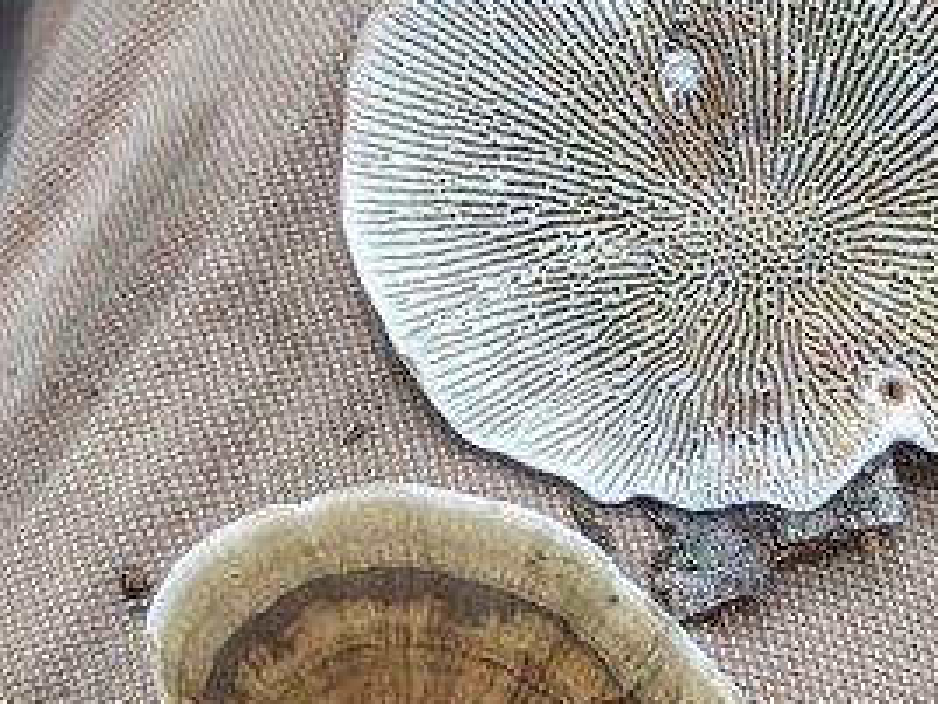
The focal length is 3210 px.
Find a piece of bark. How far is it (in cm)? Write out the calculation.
Pixel: (761, 541)
Edge pixels: (652, 583), (901, 492)
Apparent size = sqrt((901 - 652)^2 + (583 - 492)^2) = 265 px
True size ≈ 2.2 cm
Depth = focal length * true size / apparent size = 3210 * 2.2 / 265 = 26.6 cm
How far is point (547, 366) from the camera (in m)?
0.263
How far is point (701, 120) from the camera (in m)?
0.257
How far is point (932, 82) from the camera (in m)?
0.255
